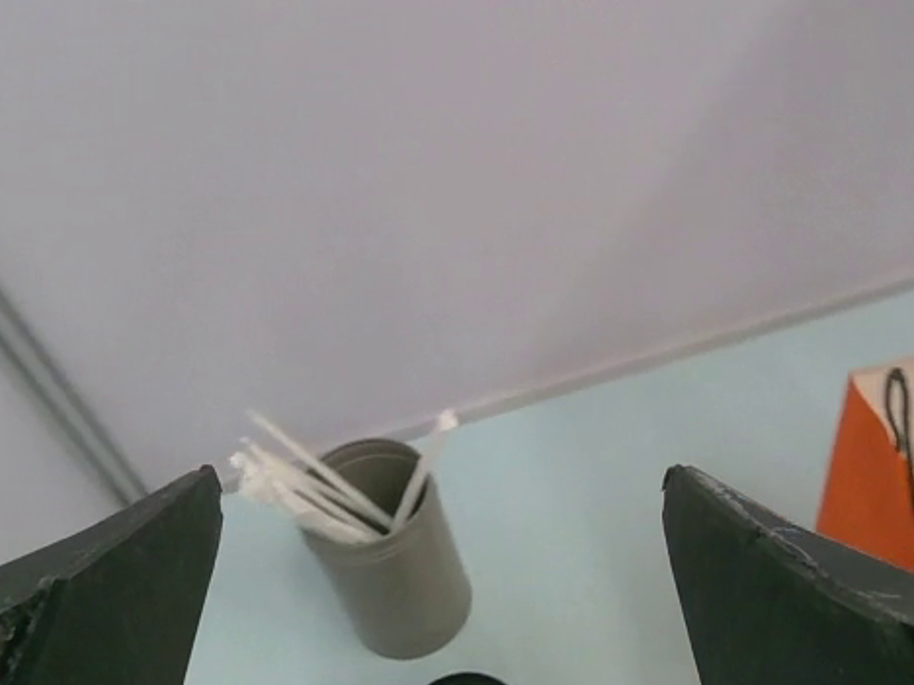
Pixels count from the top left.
finger-to-cup at (405, 592) gap ... 43.9 centimetres
